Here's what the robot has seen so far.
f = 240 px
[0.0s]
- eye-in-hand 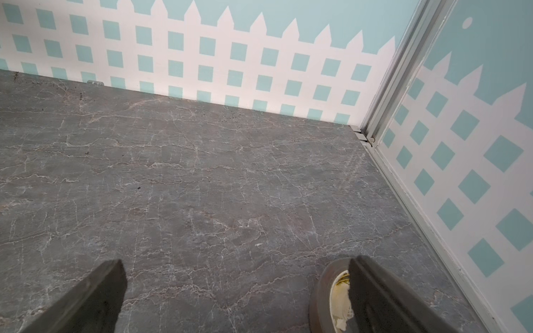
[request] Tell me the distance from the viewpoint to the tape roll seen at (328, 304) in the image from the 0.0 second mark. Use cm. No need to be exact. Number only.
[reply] 21
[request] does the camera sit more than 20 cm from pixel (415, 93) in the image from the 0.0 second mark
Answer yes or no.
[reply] Yes.
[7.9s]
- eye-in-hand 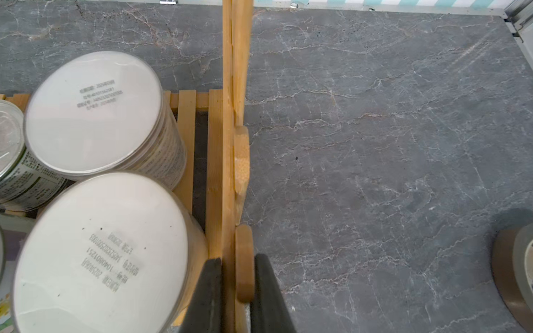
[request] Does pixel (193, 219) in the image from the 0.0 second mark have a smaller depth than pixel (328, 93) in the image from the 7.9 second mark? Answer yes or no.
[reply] Yes.
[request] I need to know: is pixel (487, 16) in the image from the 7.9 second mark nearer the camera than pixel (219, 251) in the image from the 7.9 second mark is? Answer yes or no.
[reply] No.
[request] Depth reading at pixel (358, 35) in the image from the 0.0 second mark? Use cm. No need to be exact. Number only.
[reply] 45
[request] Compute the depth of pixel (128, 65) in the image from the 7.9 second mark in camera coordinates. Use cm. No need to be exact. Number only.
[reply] 15
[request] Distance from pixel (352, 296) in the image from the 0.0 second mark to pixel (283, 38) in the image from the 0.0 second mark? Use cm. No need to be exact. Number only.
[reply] 42
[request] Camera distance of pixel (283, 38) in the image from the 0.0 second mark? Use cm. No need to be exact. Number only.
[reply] 44
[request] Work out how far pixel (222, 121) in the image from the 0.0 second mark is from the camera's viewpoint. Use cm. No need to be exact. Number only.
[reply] 41
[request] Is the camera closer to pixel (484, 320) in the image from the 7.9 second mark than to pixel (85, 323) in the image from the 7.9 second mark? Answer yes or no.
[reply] No.
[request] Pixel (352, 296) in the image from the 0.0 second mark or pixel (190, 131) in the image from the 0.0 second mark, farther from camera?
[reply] pixel (190, 131) in the image from the 0.0 second mark
